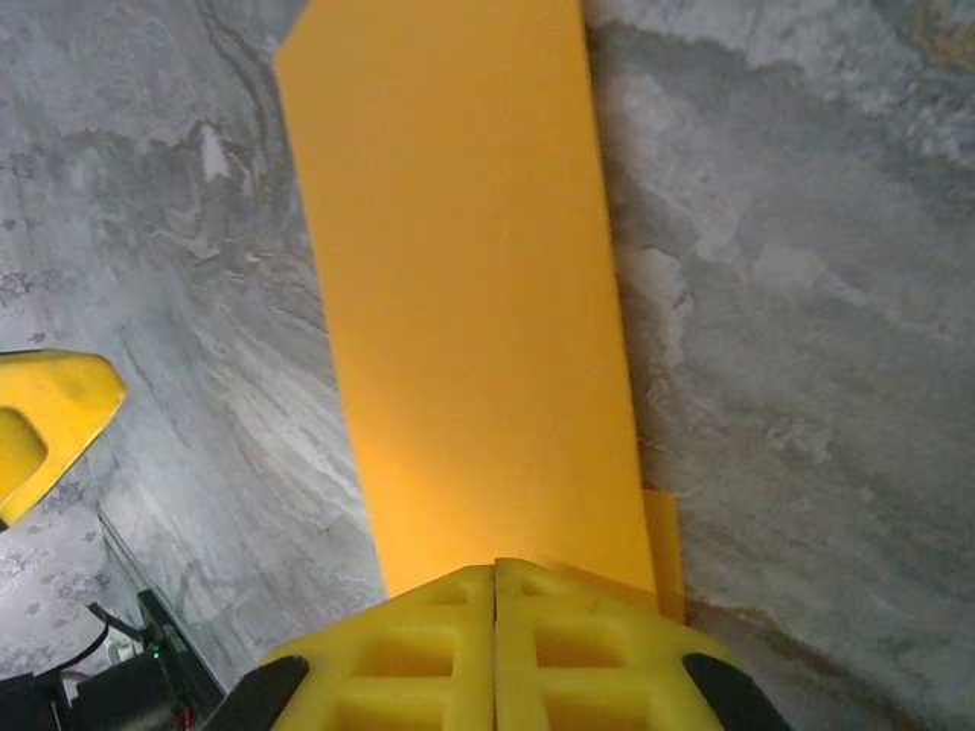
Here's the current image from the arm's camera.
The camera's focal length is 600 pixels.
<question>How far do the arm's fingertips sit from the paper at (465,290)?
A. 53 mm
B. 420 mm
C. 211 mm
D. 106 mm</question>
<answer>A</answer>
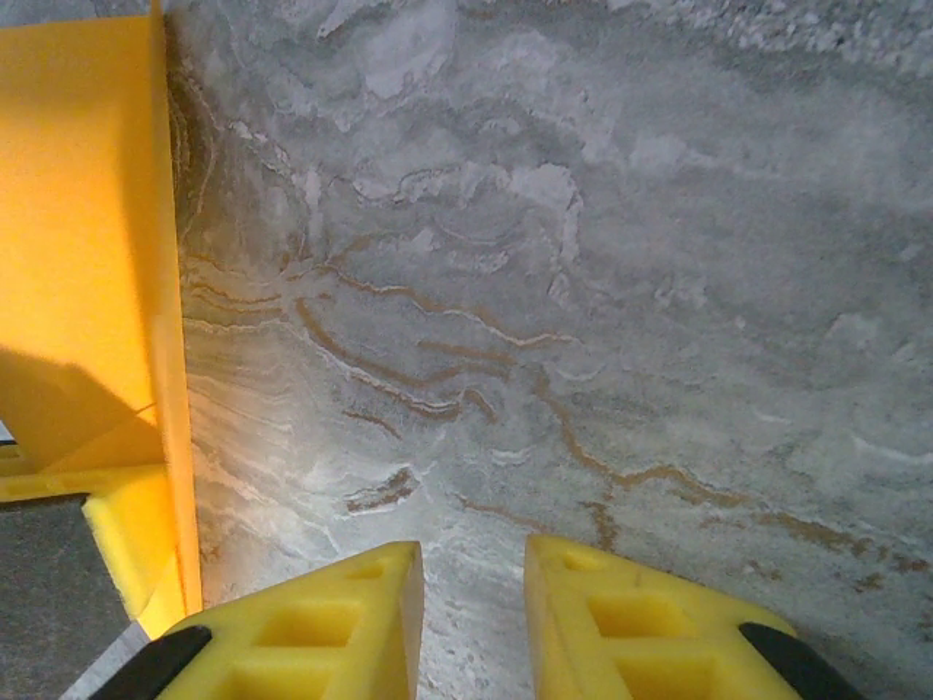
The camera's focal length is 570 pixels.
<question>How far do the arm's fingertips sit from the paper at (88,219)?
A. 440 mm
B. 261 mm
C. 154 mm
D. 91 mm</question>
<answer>C</answer>
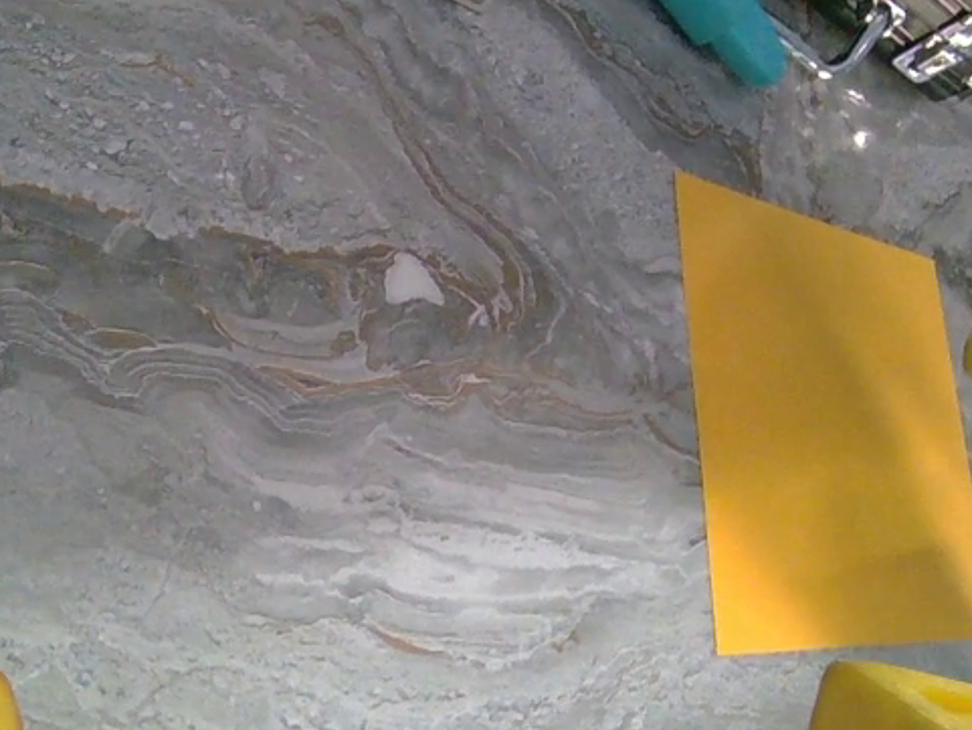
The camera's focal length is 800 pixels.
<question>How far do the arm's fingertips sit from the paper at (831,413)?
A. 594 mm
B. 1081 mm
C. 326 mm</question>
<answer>C</answer>
